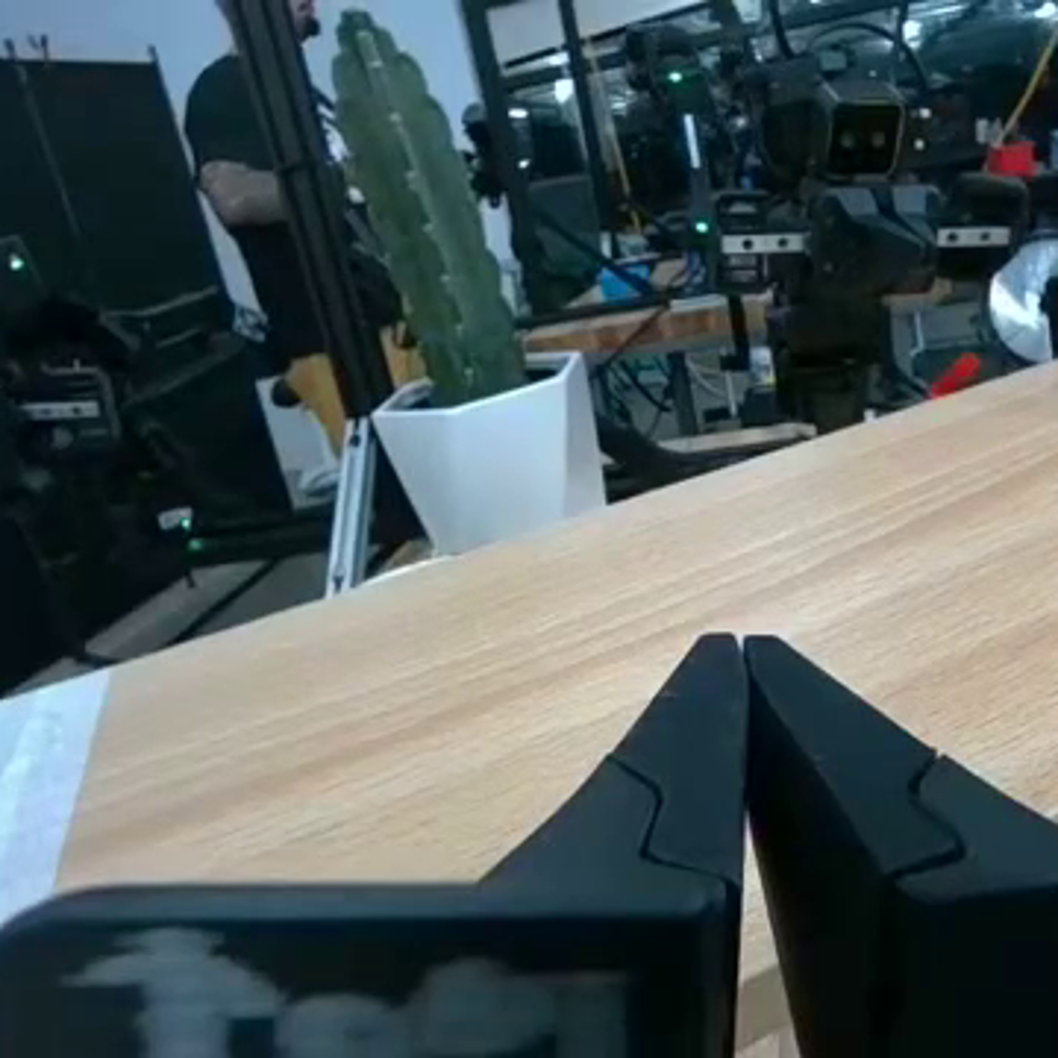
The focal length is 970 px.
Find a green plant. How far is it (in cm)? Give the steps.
Position in the image: (409, 174)
Opposite edges: (374, 221), (468, 186)
Apparent size = sqrt((468 - 374)**2 + (221 - 186)**2) = 100 px
Actual size ~ 6.1 cm
Distance from the camera = focal length * actual size / apparent size = 970 * 6.1 / 100 = 59.2 cm
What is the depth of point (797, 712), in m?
0.084
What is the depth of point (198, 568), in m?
0.871
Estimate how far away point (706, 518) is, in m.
0.285
